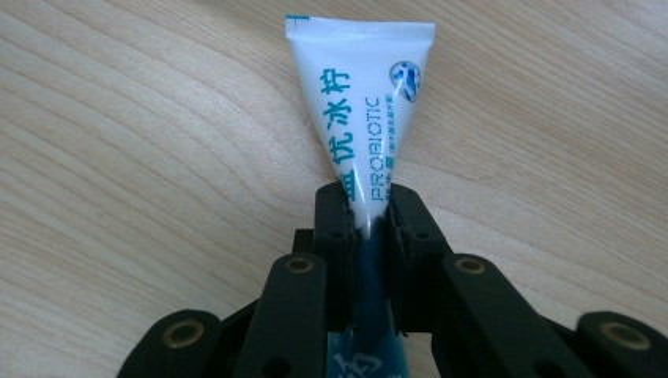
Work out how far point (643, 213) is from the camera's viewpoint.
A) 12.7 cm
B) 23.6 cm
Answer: A
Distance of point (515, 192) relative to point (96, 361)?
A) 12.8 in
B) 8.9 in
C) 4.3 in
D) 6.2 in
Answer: D
